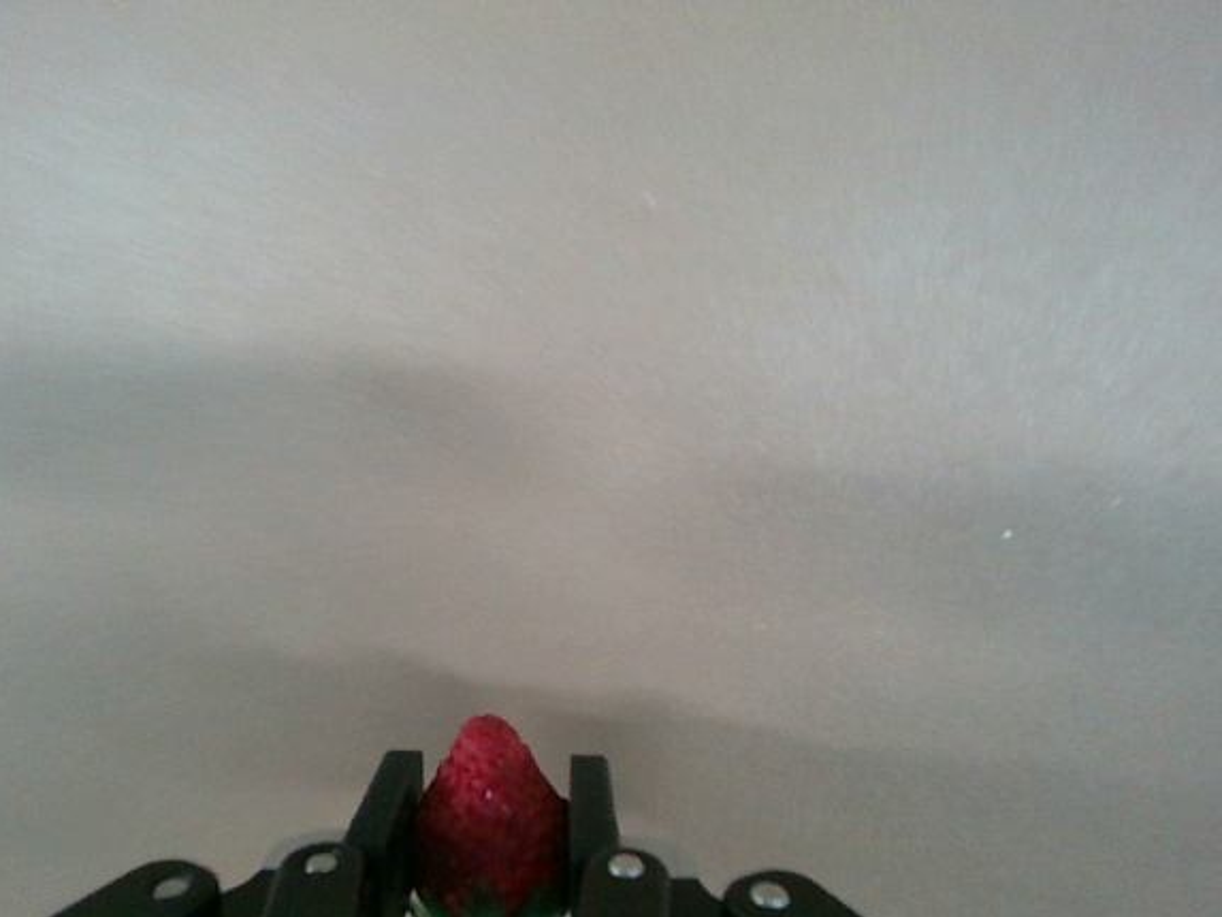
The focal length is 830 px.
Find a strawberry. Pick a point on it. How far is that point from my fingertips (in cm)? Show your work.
Where the fingertips would meet: at (494, 833), depth ~ 16.4 cm
Strawberry: at (489, 849), depth ~ 13.1 cm
Forward = object depth - fingertip depth = 13.1 - 16.4 = -3.3 cm
Right of the fingertips ~ 0.1 cm
Down from the fingertips ~ -1.0 cm
Total distance = sqrt(forward**2 + right**2 + down**2) = sqrt((-3.3)**2 + 0.1**2 + (-1.0)**2) = 3.4 cm
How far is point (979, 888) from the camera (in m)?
0.20
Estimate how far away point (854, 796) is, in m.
0.20
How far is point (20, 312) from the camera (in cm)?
19.3
